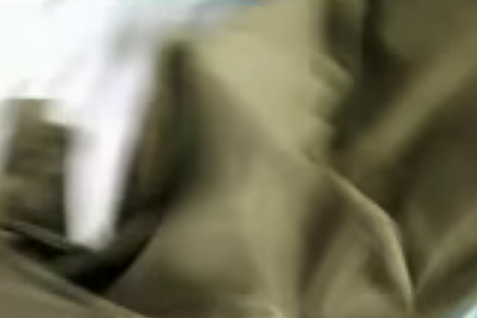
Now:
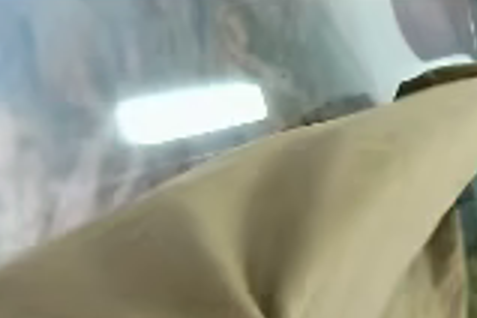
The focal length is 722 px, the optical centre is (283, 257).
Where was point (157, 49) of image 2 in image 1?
out of view
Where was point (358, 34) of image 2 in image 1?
out of view
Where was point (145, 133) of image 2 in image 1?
out of view
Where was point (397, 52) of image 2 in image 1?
out of view
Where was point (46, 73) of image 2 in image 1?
out of view
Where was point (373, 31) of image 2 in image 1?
out of view
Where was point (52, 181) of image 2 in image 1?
out of view
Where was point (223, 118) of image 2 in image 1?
out of view
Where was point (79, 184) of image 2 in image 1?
out of view
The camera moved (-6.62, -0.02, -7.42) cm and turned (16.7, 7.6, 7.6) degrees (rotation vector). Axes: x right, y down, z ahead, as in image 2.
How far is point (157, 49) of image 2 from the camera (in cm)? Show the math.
In image 1: out of view, so can't triangulate
Depth ≈ 44.7 cm
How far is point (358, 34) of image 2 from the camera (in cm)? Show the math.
In image 1: out of view, so can't triangulate
Depth ≈ 69.4 cm
